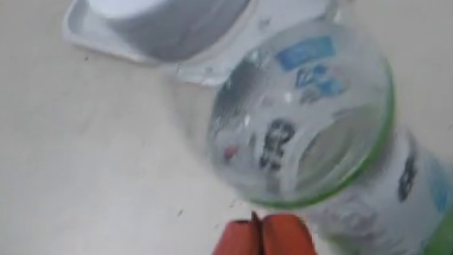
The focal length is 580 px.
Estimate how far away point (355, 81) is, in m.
0.173
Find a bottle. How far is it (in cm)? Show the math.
Position in the image: (280, 93)
Endpoints: (195, 150), (358, 32)
Apparent span = sqrt((358 - 195)**2 + (150 - 32)**2) = 201 px
Real span ~ 6.0 cm
Depth = focal length * real span / apparent span = 580 * 6.0 / 201 = 17.3 cm
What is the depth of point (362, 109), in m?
0.178
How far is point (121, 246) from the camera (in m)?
0.399
